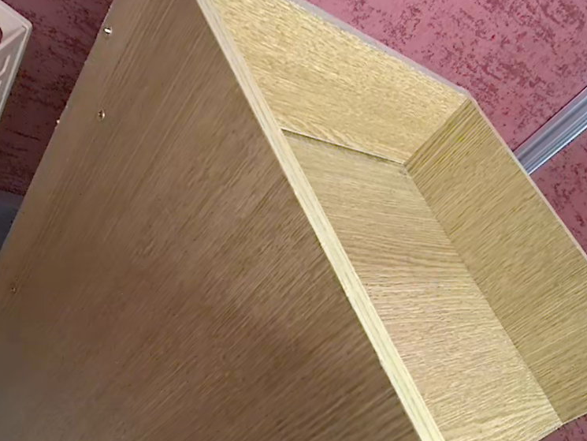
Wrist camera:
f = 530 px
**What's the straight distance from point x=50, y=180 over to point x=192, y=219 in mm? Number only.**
145

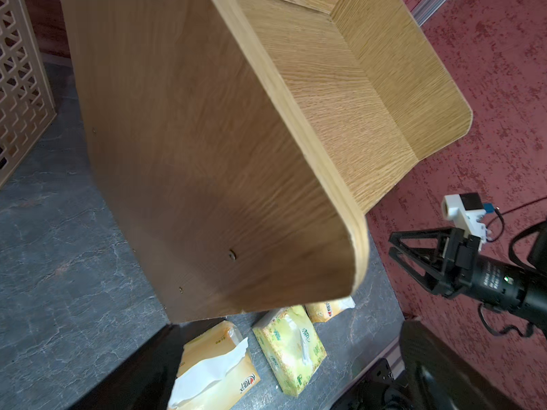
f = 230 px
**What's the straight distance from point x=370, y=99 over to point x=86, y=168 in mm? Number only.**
457

